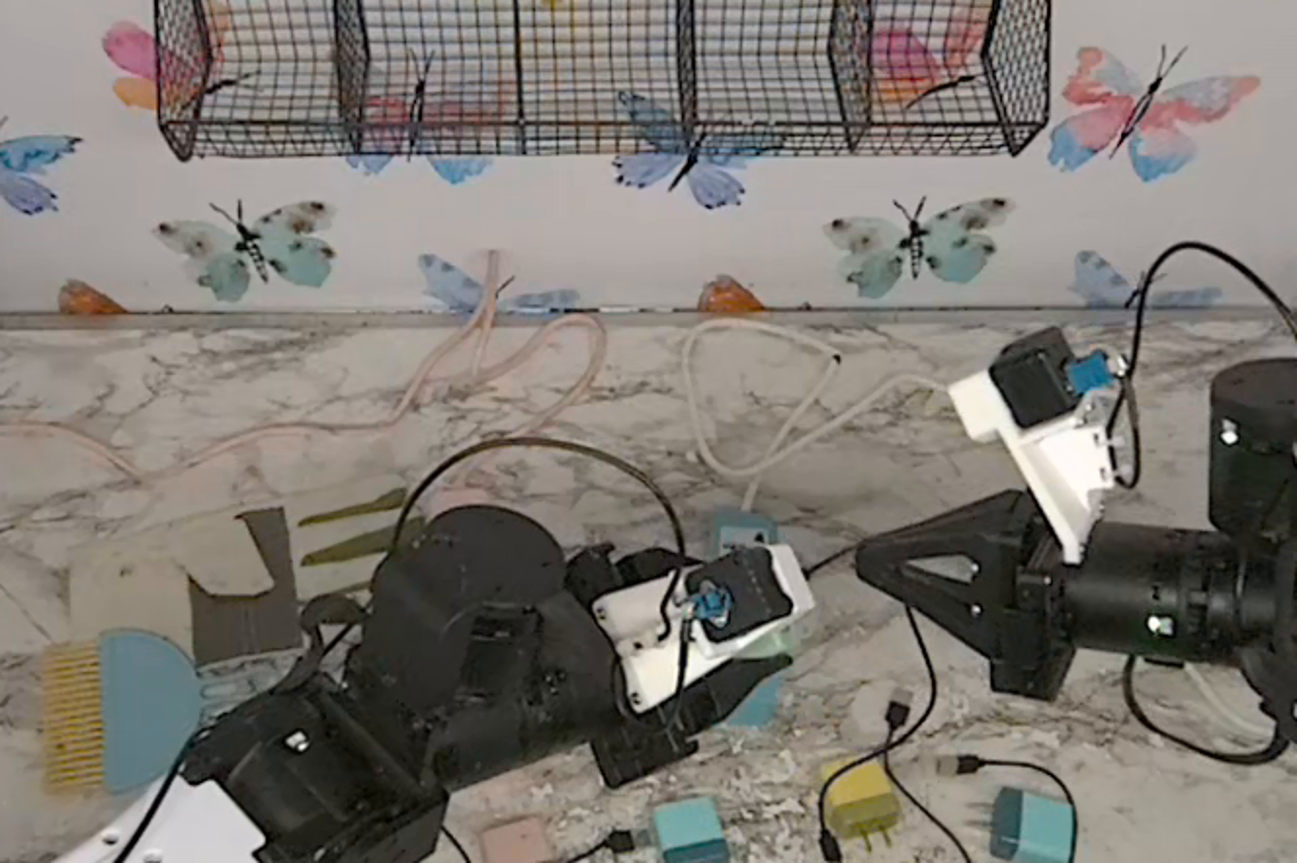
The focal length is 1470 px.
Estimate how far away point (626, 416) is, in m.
1.175
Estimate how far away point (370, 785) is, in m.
0.553
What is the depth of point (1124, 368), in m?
0.598
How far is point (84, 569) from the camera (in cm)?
107.3
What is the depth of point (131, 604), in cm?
106.1
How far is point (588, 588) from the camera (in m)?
0.659
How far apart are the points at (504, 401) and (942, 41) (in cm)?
42.7
